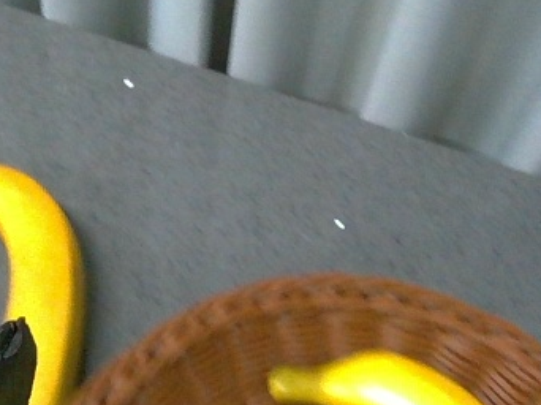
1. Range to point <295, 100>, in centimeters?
50.1 centimeters
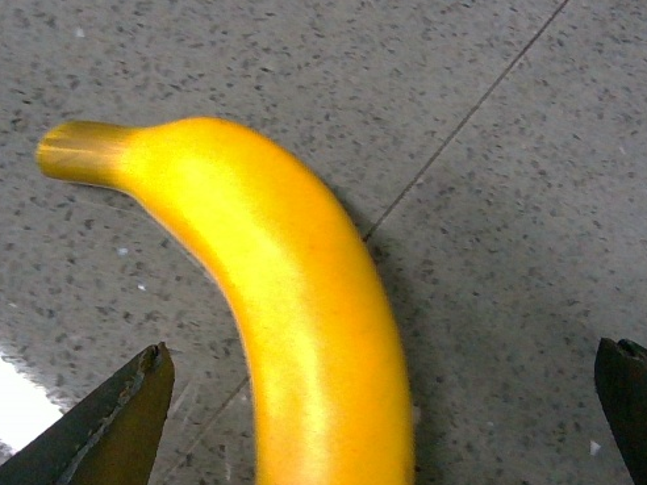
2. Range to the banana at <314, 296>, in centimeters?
11.7 centimeters
